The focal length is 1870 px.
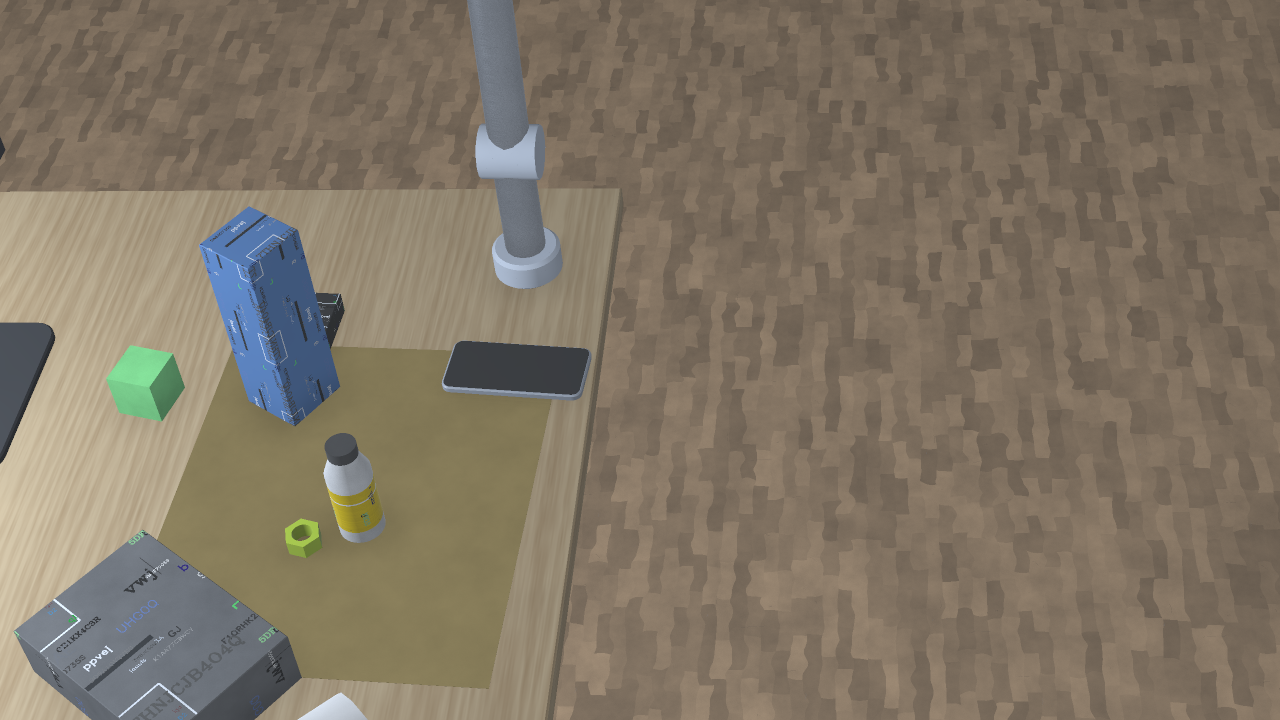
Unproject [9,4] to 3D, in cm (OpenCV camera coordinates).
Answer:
(-138.0, -77.8, 408.3)

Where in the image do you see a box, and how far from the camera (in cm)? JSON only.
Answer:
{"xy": [157, 643], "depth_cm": 166.5}

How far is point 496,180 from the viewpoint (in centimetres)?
197.6

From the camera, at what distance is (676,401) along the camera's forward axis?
10.078 ft

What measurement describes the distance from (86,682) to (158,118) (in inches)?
90.08

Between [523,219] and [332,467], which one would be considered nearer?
[332,467]

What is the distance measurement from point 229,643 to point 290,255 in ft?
1.28

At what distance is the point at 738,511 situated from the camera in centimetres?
289.3

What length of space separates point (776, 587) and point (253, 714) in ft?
4.07

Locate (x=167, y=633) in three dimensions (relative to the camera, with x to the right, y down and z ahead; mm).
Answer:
(-423, 245, 1672)

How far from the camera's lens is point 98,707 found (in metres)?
1.64

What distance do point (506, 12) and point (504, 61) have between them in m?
0.05

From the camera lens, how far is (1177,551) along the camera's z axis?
9.099 ft

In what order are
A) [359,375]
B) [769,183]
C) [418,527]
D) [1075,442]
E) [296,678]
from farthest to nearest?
1. [769,183]
2. [1075,442]
3. [359,375]
4. [418,527]
5. [296,678]

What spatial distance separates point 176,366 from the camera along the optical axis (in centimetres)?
196.2

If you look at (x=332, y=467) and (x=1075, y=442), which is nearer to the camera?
(x=332, y=467)

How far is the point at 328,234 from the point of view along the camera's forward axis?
2.15 m

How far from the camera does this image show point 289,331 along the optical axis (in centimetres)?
186.5
